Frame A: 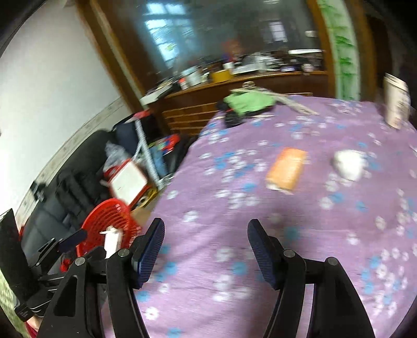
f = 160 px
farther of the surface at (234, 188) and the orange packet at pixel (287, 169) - the surface at (234, 188)
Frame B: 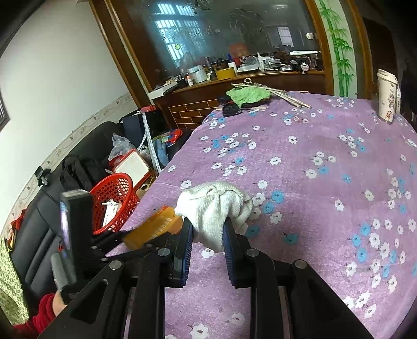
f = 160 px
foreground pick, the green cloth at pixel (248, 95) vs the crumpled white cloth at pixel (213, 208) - the crumpled white cloth
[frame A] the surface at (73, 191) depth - 661 mm
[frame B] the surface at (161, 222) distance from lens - 240 mm
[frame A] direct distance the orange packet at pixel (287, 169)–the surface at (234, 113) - 307 mm
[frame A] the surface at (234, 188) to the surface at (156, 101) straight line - 1008 mm
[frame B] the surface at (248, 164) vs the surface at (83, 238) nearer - the surface at (83, 238)
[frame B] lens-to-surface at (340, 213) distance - 176 mm
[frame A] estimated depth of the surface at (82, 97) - 986 mm
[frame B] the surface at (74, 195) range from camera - 107 mm
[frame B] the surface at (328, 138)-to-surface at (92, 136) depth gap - 751 mm
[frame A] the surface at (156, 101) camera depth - 1029 mm
